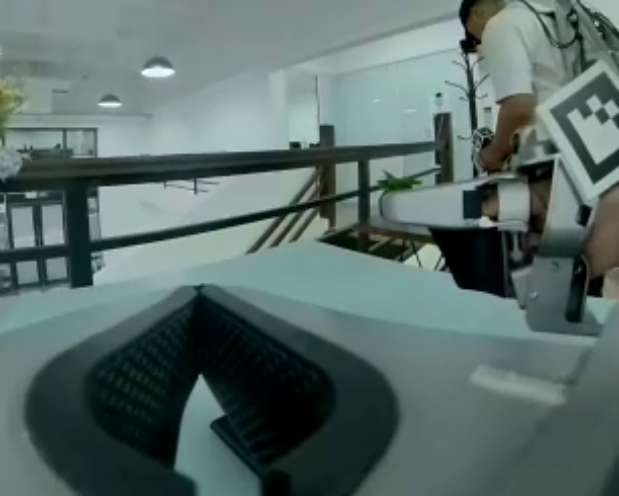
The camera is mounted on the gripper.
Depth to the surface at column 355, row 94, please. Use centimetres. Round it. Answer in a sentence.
The distance from the camera to the surface at column 355, row 94 is 489 cm.
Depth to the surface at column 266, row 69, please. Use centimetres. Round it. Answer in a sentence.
The distance from the camera to the surface at column 266, row 69 is 365 cm.
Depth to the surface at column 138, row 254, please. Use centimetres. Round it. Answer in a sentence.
The distance from the camera to the surface at column 138, row 254 is 208 cm.
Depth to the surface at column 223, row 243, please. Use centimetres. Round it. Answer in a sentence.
The distance from the camera to the surface at column 223, row 243 is 265 cm.
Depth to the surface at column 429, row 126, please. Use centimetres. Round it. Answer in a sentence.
The distance from the camera to the surface at column 429, row 126 is 446 cm.
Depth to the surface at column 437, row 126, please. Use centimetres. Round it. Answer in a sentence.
The distance from the camera to the surface at column 437, row 126 is 265 cm.
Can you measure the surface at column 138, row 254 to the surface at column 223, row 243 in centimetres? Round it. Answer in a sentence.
In the real scene, the surface at column 138, row 254 and the surface at column 223, row 243 are separated by 77 cm, point to point.
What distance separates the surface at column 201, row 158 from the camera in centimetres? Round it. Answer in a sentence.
From the look of it, the surface at column 201, row 158 is 87 cm from the camera.
